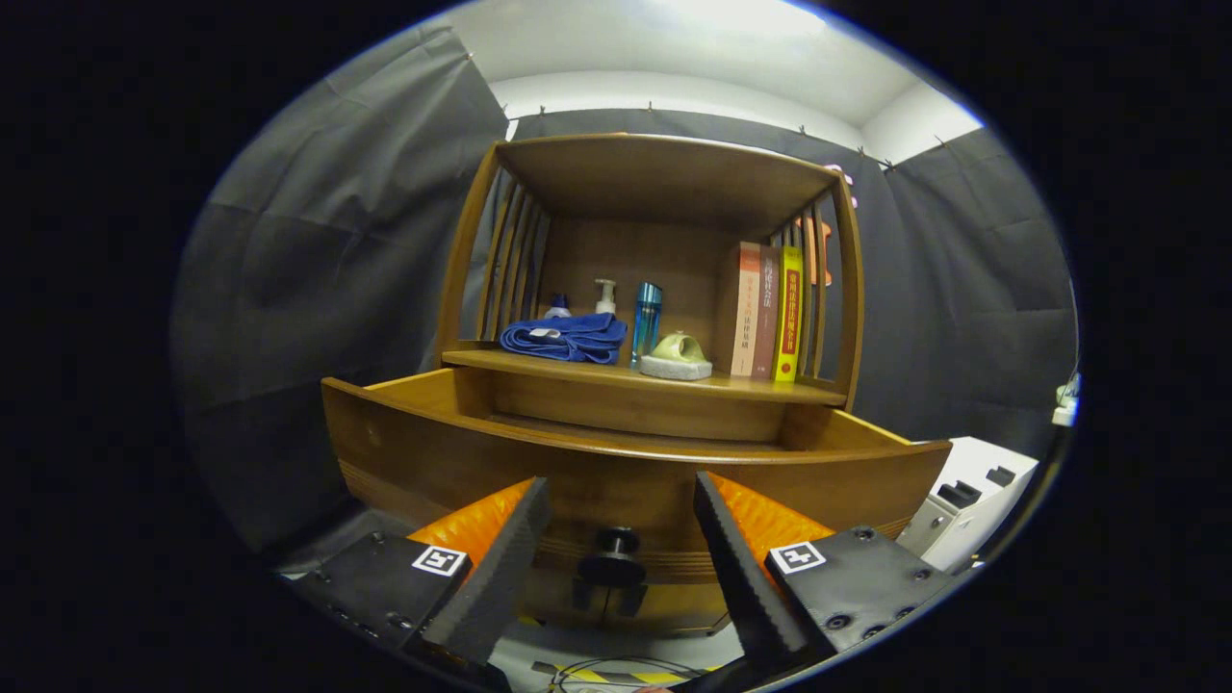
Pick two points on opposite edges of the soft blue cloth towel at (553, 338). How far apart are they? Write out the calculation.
True span ≈ 20.6 cm
Edges: (500, 338), (624, 338)
Span in pixels = 624 - 500 = 124 px
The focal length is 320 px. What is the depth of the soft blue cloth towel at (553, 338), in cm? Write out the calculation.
Depth = focal length * true span / span in pixels = 320 * 20.6 / 124 = 53.2 cm
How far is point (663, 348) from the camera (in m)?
0.400
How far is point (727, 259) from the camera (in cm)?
62.5
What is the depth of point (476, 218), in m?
0.388
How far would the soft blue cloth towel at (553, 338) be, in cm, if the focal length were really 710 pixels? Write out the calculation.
Depth = focal length * true span / span in pixels = 710 * 20.6 / 124 = 118.0 cm
